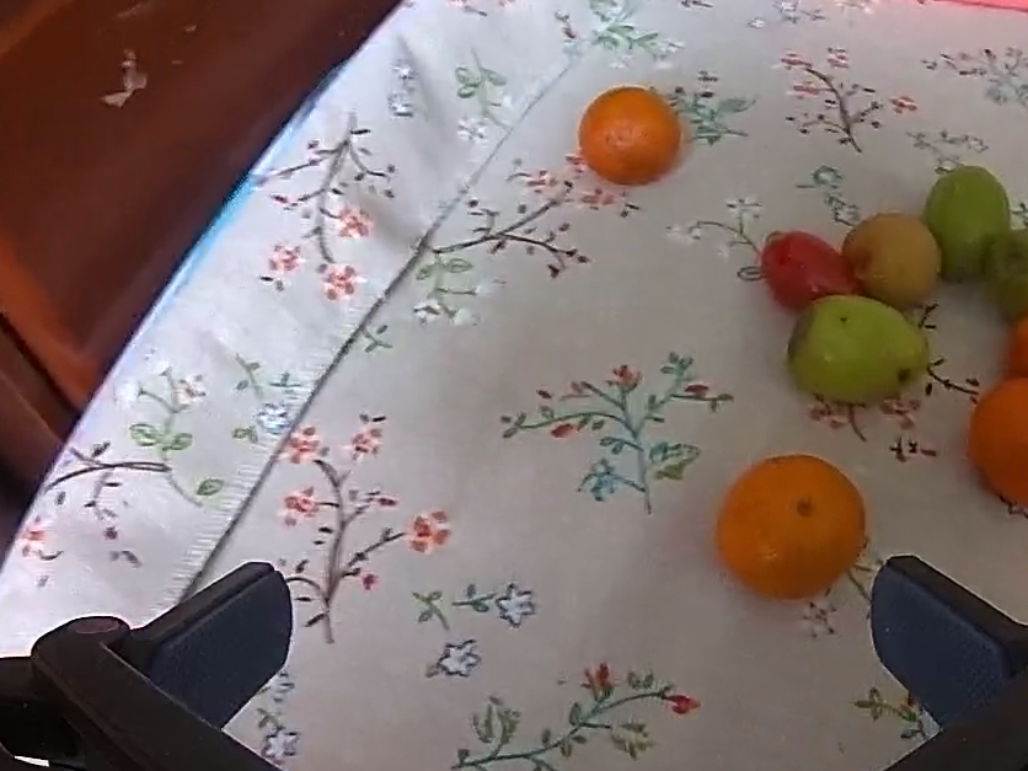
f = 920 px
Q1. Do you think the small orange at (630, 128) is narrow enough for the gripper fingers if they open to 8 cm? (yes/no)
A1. yes

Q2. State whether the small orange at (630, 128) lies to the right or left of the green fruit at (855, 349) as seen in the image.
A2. left

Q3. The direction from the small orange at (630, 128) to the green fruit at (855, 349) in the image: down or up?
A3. down

